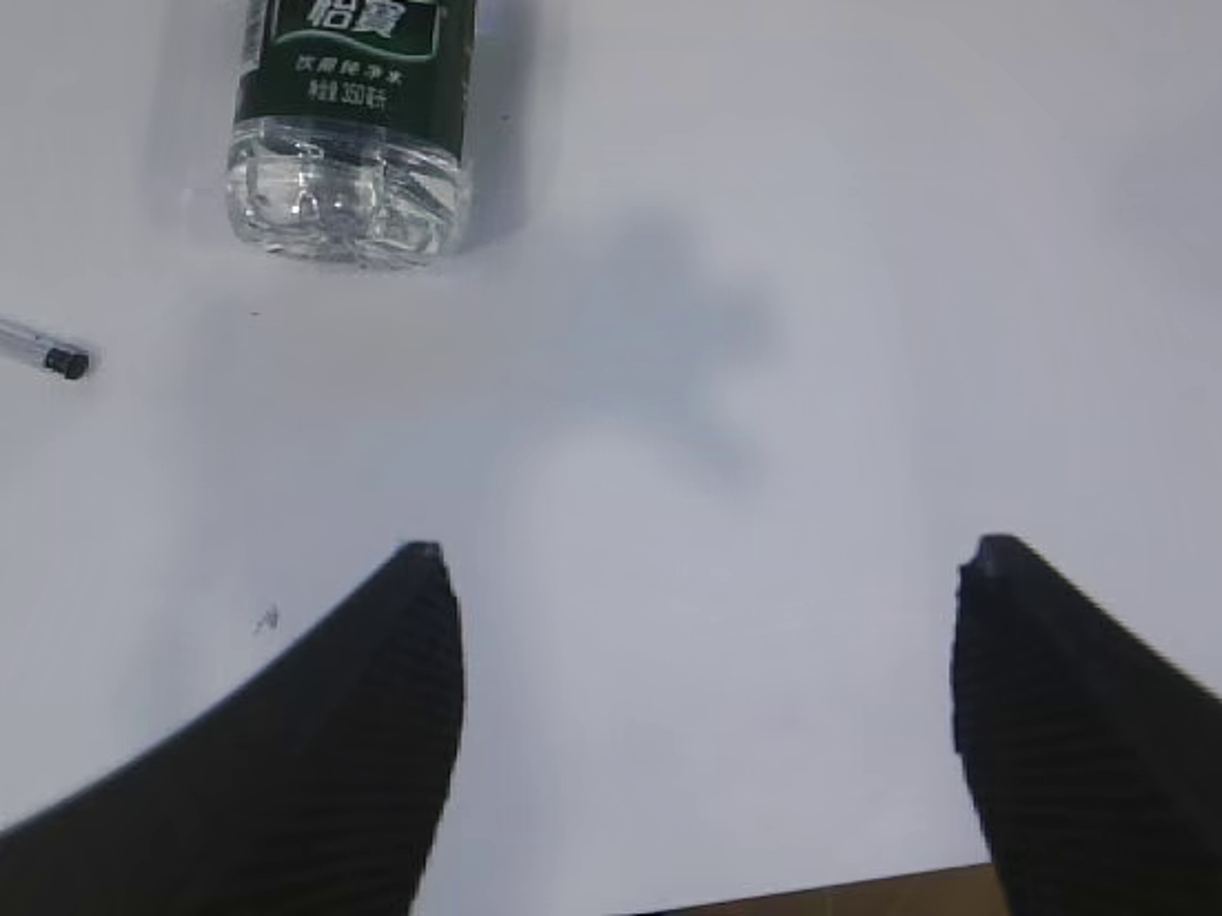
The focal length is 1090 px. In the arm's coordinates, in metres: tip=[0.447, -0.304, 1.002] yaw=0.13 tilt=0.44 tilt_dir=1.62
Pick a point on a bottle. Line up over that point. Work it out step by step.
Bottle: pixel (355, 52)
Going straight down, the gripper lands at: (664, 434)
Error right in the picture ≈ -0.081 m
Error up in the picture ≈ 0.105 m
Picture right, in the arm's axes = (cos(yaw), sin(yaw)) = (cos(0.13), sin(0.13)) = (0.992, 0.130)
Picture up, in the arm's axes = (-sin(yaw), cos(yaw)) = (-0.130, 0.992)
Move = error right × picture right + error up × picture up = -0.081 × (0.992, 0.130) + 0.105 × (-0.130, 0.992) = (-0.094, 0.094) m
New position = tip + move = (0.447, -0.304) + (-0.094, 0.094) = (0.353, -0.210) m
Distance to move = √((-0.094)² + 0.094²) = 0.133 m
Lined up before the move (within 0.02 m)? 0.133 ≥ 0.02, so no
